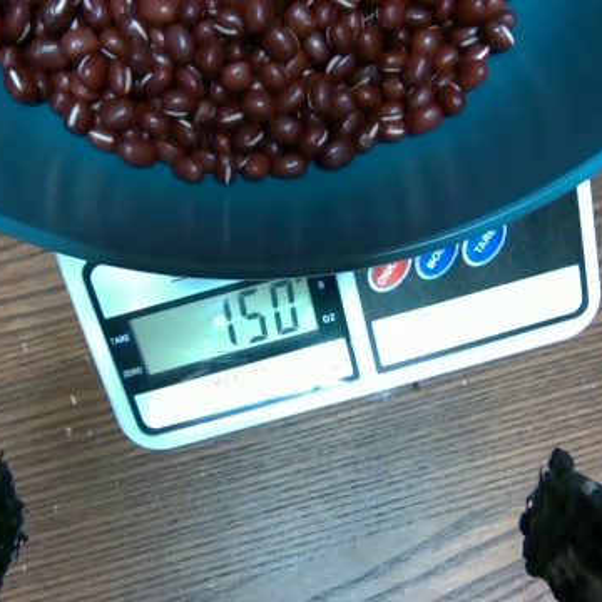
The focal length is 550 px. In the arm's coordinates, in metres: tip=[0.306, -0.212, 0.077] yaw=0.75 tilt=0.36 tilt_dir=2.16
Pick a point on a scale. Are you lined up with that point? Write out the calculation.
Scale: at (226, 353)
Where the gripper would land: (269, 391)
Error right in the picture ≈ -0.012 m
Error up in the picture ≈ 0.012 m
Picture right, in the arm's axes = (cos(yaw), sin(yaw)) = (cos(0.75), sin(0.75)) = (0.732, 0.682)
Picture up, in the arm's axes = (-sin(yaw), cos(yaw)) = (-0.682, 0.732)
Move = error right × picture right + error up × picture up = -0.012 × (0.732, 0.682) + 0.012 × (-0.682, 0.732) = (-0.017, 0.001) m
Target = tip + move = (0.306, -0.212) + (-0.017, 0.001) = (0.289, -0.211) m
Length of the move = √((-0.017)² + 0.001²) = 0.017 m
Lined up (within 0.02 m)? 0.017 < 0.02, so yes
